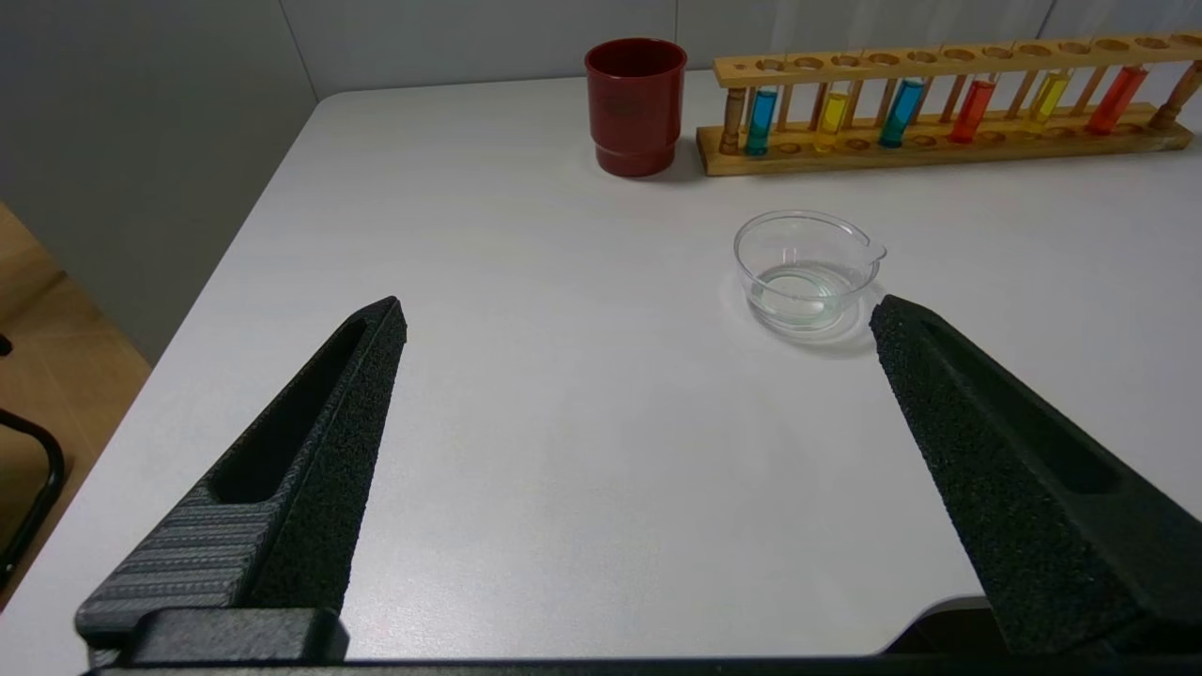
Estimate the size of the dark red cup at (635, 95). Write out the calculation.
Actual span ≈ 11.6 cm
Edge pixels: (635, 38), (635, 177)
Span in the image = 177 - 38 = 139 px
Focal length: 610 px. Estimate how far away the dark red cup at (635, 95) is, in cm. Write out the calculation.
Depth = focal length * actual span / span in the image = 610 * 11.6 / 139 = 50.9 cm
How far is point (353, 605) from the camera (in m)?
0.276
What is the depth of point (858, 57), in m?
0.459
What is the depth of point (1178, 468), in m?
0.303
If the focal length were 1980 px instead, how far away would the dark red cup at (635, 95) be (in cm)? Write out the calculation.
Depth = focal length * actual span / span in the image = 1980 * 11.6 / 139 = 165.2 cm
